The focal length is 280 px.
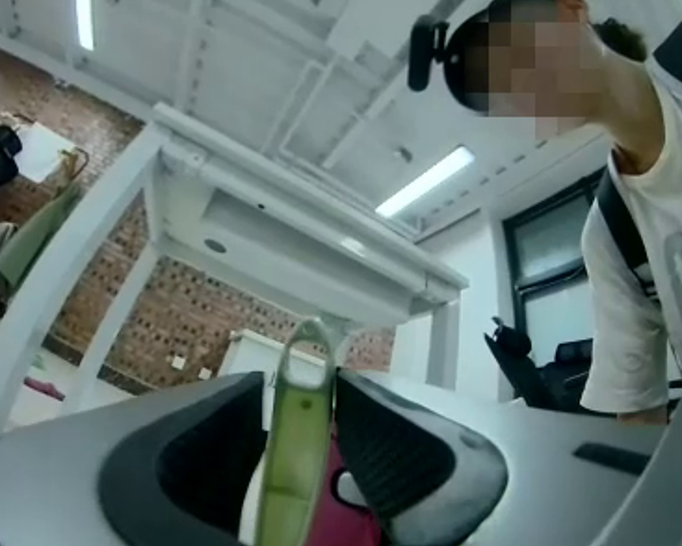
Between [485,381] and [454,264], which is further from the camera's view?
[454,264]

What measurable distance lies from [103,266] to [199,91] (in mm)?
2169

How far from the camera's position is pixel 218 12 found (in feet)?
5.691

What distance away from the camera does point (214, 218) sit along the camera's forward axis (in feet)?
1.621

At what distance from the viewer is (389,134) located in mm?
2715

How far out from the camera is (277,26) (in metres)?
1.857

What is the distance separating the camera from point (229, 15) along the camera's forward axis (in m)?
1.769

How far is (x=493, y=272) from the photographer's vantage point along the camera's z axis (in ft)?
8.824

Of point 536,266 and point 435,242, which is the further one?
point 435,242

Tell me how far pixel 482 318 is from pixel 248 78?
330.2 cm

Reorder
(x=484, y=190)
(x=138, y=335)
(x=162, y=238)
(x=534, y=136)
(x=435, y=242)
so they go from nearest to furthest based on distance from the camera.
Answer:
(x=162, y=238) → (x=138, y=335) → (x=534, y=136) → (x=484, y=190) → (x=435, y=242)

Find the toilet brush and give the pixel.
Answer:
[294, 472]

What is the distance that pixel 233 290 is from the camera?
2592mm

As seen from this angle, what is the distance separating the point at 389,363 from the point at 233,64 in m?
3.741

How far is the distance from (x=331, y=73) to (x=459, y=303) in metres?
2.459

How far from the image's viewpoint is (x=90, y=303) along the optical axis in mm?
1815

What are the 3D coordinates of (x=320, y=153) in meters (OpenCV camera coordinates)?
(-0.215, -1.389, 3.079)

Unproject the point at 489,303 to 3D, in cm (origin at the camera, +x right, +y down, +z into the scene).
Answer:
(140.4, 31.1, 259.4)
